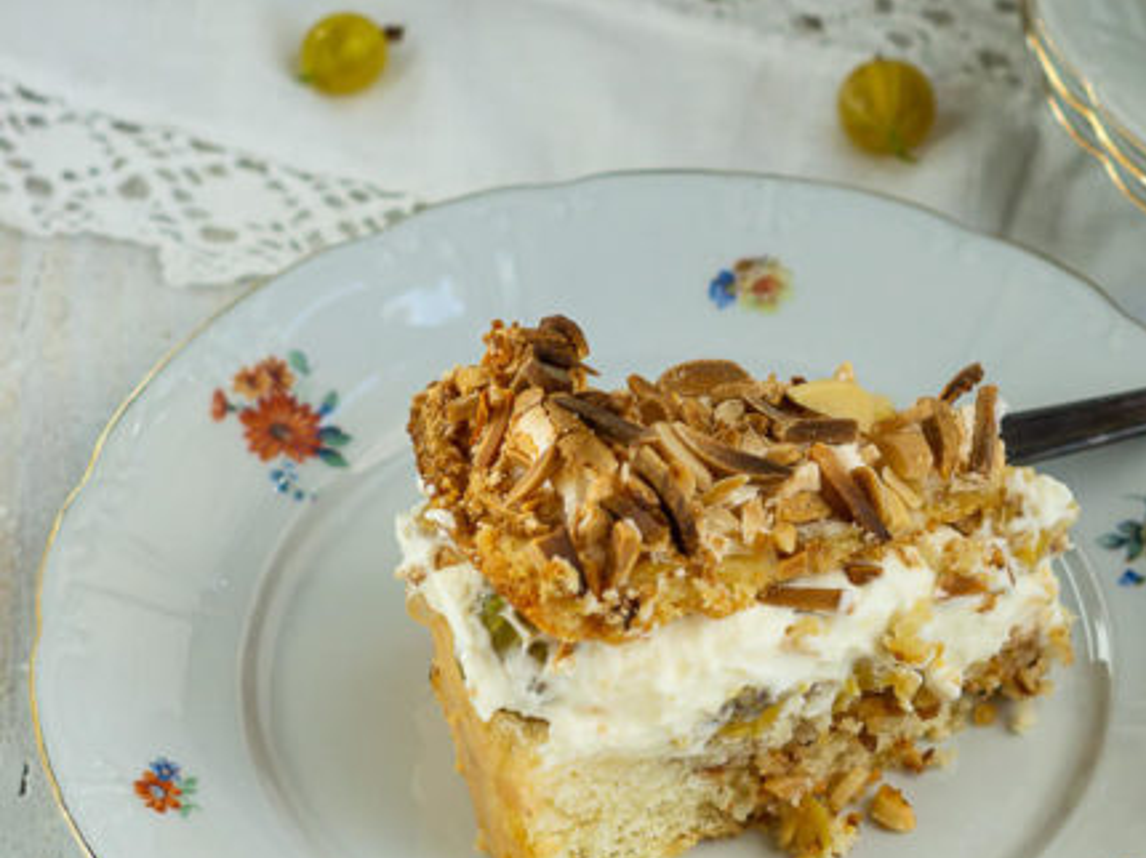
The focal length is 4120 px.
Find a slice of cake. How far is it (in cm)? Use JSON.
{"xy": [715, 600], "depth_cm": 60.0}
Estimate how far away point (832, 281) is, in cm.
67.9
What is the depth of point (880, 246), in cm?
68.1
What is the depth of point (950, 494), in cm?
61.7
